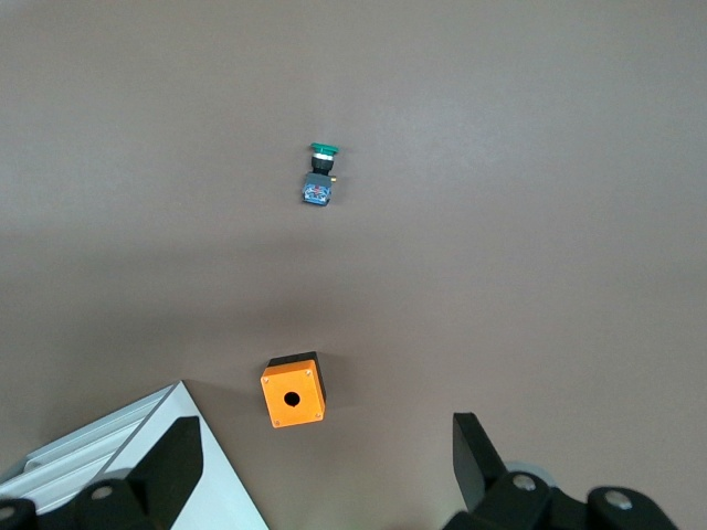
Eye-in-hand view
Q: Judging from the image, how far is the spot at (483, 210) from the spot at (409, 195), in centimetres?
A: 10.5 cm.
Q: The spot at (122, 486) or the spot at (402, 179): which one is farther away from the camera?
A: The spot at (402, 179).
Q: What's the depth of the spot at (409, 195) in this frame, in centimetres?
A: 59.0 cm.
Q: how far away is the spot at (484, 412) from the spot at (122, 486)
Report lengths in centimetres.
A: 62.6 cm.
